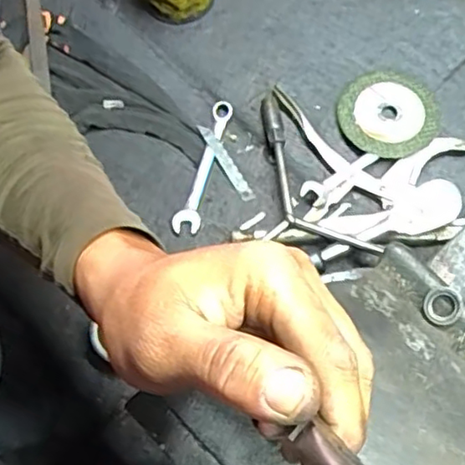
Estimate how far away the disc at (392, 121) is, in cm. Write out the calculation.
Edge pixels: (336, 115), (437, 115)
True size parallel to the image plane ≈ 10.0 cm
Size in pixels = 437 - 336 = 101 px
Focal length ≈ 620 px
Distance from the camera = focal length × true size / size in pixels = 620 × 10.0 / 101 = 61.4 cm
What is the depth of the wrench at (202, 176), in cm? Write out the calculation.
Edge pixels: (219, 100), (180, 234)
True size parallel to the image plane ≈ 13.7 cm
Size in pixels = √((219 - 180)² + (234 - 100)²) = 140 px
Distance from the camera = focal length × true size / size in pixels = 620 × 13.7 / 140 = 60.7 cm
